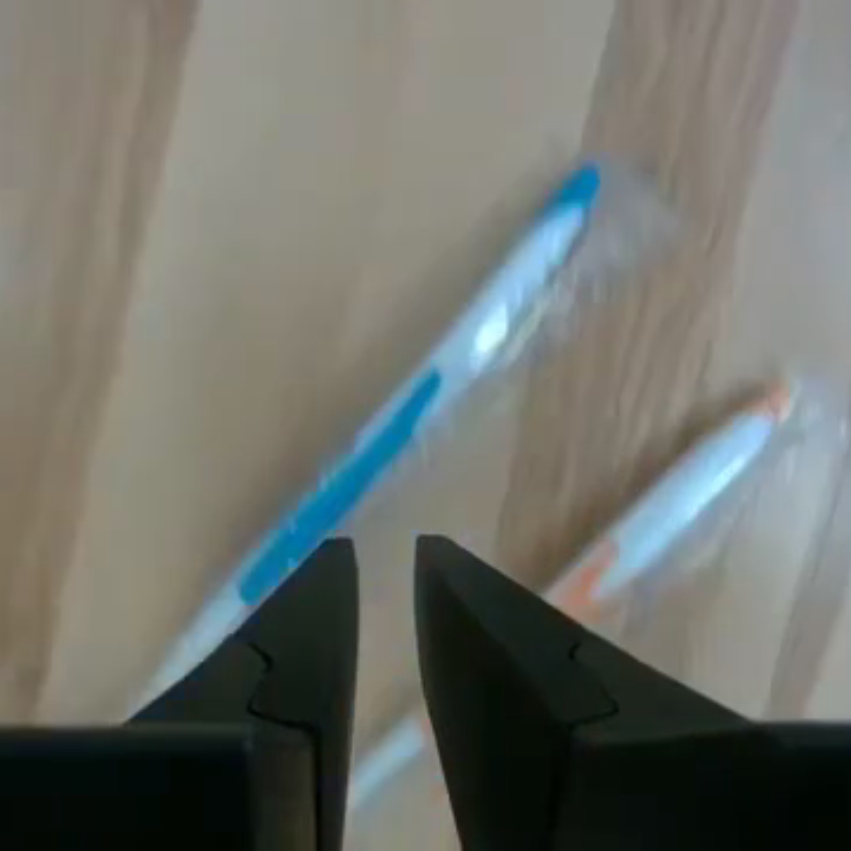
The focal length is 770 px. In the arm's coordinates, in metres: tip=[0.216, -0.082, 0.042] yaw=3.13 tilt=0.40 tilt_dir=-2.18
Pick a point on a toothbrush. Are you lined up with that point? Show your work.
Toothbrush: at (492, 327)
Spot straight below the gripper: (317, 520)
Gap right in the image ≈ 0.038 m
Gap up in the image ≈ 0.040 m
Image right, in the arm's axes = (cos(yaw), sin(yaw)) = (cos(3.13), sin(3.13)) = (-1.000, 0.012)
Image up, in the arm's axes = (-sin(yaw), cos(yaw)) = (-0.012, -1.000)
Move = gap right × image right + gap up × image up = 0.038 × (-1.000, 0.012) + 0.040 × (-0.012, -1.000) = (-0.038, -0.040) m
Goal = tip + move = (0.216, -0.082) + (-0.038, -0.040) = (0.178, -0.122) m
Distance to move = √((-0.038)² + (-0.040)²) = 0.055 m
Lined up (within 0.02 m)? 0.055 ≥ 0.02, so no
